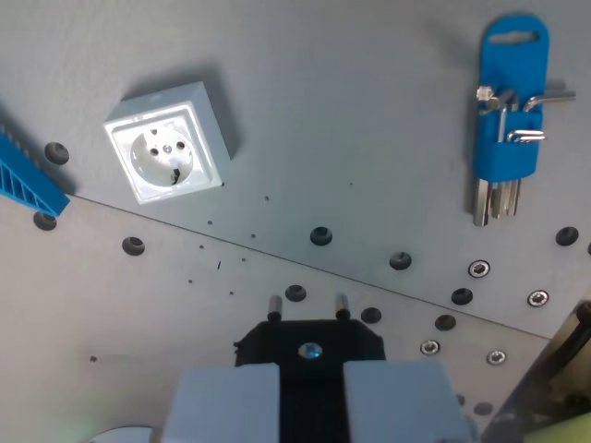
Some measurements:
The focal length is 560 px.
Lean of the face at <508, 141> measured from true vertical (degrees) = 76
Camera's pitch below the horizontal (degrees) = 62
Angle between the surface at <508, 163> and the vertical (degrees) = 74
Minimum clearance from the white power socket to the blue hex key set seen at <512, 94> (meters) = 0.169
